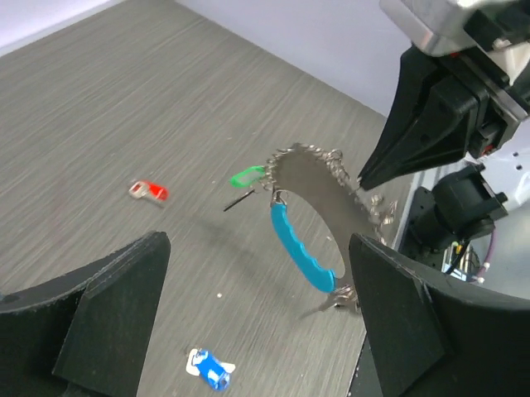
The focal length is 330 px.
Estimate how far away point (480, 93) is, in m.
0.16
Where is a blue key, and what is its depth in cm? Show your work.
Pixel: (210, 368)
Edges: (203, 378), (219, 363)
Apparent size = √((219 - 203)² + (378 - 363)²) = 22 px
Real size ≈ 2.2 cm
Distance = focal length × real size / apparent size = 330 × 2.2 / 22 = 33.0 cm
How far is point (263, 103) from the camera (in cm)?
61.3
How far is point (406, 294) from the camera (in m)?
0.09
